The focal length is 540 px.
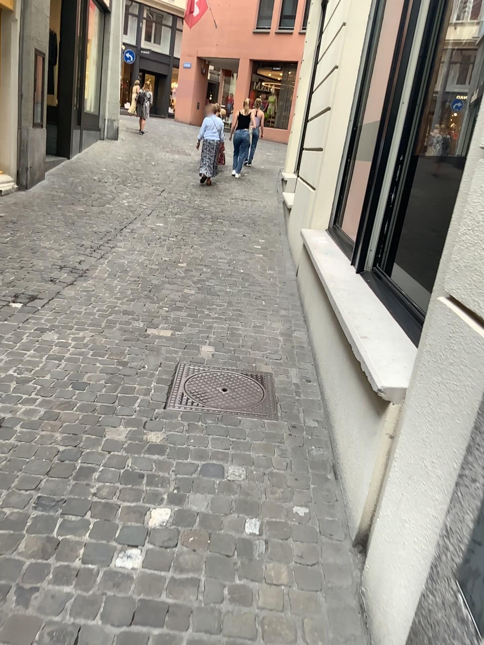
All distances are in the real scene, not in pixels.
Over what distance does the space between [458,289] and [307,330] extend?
2493 mm

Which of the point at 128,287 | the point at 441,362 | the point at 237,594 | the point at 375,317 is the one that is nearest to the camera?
the point at 441,362

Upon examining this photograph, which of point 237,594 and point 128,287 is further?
point 128,287

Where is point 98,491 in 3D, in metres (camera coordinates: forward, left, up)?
(2.08, 0.55, -0.68)

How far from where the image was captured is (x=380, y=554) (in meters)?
1.67

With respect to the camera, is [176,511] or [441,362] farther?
[176,511]

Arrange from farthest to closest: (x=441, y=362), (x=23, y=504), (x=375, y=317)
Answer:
(x=375, y=317)
(x=23, y=504)
(x=441, y=362)

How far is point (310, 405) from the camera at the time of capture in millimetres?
2973

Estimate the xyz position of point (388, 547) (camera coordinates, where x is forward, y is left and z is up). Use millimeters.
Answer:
(1600, -439, -691)

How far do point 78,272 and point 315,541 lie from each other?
348 cm

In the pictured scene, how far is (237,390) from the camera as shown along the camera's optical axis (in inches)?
121

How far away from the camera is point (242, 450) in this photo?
8.15 feet

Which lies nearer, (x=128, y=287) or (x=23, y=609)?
(x=23, y=609)

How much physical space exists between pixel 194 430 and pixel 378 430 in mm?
958

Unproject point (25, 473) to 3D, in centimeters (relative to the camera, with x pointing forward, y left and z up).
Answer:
(213, 86, -63)

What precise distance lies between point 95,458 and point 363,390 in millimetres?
1173

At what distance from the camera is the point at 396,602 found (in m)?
1.46

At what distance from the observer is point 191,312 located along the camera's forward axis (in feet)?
13.7

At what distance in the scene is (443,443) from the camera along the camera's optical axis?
1.33 meters

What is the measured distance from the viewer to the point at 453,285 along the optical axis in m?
1.50

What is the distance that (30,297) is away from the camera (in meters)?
4.08

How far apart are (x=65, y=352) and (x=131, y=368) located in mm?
436

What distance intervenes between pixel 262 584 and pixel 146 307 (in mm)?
2704
